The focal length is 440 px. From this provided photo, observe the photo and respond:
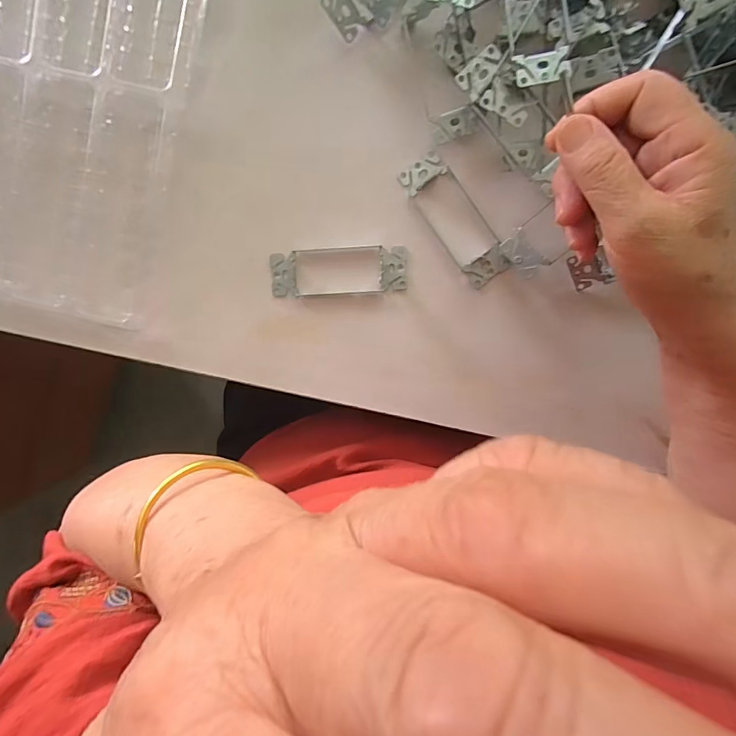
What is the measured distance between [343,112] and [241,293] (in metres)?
0.160

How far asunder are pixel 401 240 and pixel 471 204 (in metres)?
0.059

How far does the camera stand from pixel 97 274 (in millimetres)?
349

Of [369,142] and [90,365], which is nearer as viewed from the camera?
[369,142]

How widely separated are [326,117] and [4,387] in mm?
844

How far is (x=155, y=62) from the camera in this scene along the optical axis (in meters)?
0.322

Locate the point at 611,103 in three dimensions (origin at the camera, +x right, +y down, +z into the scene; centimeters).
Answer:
(12.2, -13.3, 22.0)

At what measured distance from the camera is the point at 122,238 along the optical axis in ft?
1.124

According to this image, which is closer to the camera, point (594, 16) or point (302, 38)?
point (594, 16)

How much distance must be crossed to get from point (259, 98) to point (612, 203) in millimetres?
264

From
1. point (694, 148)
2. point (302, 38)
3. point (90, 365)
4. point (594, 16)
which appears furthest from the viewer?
point (90, 365)

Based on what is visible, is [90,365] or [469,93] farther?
[90,365]

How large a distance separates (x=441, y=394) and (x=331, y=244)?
0.485ft

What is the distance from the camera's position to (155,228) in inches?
13.25

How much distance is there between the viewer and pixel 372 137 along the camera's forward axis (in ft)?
1.080

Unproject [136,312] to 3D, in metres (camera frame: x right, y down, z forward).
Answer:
(-0.189, -0.046, 0.349)

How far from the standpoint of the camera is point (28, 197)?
341 mm

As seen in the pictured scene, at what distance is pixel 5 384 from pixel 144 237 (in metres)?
0.706

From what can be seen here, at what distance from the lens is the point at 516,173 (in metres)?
0.320

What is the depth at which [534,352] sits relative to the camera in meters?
0.348

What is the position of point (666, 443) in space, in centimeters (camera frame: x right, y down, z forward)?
(22.5, 5.6, 33.7)

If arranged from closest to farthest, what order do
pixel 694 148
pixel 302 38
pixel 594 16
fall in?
pixel 694 148 → pixel 594 16 → pixel 302 38

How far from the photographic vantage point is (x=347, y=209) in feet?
1.107
